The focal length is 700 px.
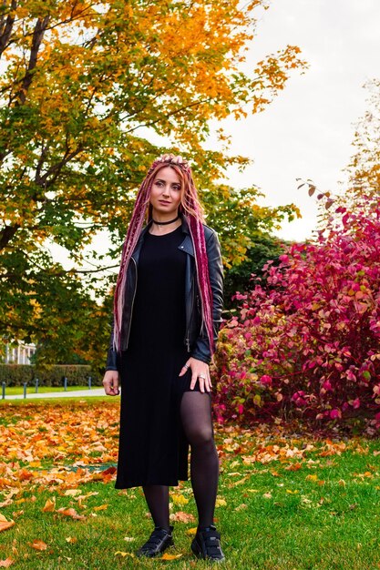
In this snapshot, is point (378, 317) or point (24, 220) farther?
point (24, 220)

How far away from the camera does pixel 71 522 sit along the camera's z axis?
14.8 ft

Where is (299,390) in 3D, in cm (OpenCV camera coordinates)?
(137, 132, 883)

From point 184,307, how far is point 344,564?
4.68 feet

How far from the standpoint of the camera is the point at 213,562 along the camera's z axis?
10.9 feet

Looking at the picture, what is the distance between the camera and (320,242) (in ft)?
26.7

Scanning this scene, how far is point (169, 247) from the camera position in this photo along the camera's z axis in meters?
3.58

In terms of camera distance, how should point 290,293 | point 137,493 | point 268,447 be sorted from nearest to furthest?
point 137,493, point 268,447, point 290,293

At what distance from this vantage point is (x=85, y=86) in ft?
43.2

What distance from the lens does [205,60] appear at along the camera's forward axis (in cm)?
1355

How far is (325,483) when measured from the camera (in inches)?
208

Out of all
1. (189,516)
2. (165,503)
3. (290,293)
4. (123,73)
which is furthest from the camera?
(123,73)

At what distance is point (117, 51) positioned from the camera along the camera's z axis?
1335 centimetres

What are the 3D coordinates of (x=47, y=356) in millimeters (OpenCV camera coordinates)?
(-3267, 1644, 16141)

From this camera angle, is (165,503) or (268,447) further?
(268,447)

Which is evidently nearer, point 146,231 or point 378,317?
point 146,231

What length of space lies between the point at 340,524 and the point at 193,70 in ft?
36.1

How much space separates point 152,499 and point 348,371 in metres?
4.29

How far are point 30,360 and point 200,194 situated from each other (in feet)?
119

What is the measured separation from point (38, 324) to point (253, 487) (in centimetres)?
1102

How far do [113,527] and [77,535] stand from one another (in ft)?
0.90

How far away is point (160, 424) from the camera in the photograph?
11.3 ft

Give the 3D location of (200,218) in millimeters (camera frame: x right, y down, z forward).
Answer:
(52, -342, 3631)
